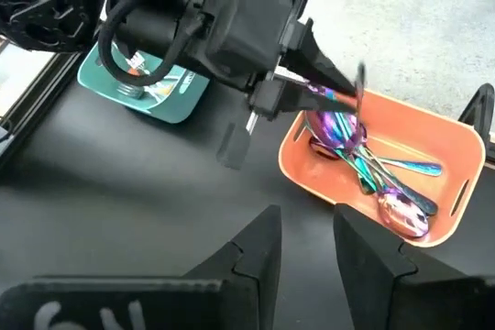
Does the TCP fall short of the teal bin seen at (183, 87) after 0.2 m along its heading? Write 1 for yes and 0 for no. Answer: 1
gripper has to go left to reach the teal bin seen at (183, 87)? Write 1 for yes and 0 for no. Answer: 1
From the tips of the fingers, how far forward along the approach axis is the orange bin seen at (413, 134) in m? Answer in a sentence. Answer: Only counting the approach direction, the orange bin seen at (413, 134) is forward of the fingertip plane by 0.279 m.
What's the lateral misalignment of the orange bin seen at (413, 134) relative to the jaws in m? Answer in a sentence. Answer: For the fingers to line up with the orange bin seen at (413, 134), the hand should shift 0.163 m right.
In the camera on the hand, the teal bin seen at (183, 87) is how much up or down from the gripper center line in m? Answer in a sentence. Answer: On the wrist cam picture, the teal bin seen at (183, 87) is away from where the fingers aim, vertically, by 0.010 m up.
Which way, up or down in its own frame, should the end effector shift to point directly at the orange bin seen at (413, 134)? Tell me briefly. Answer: Move the gripper down.
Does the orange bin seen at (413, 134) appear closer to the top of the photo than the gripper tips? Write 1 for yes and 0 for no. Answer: 1.
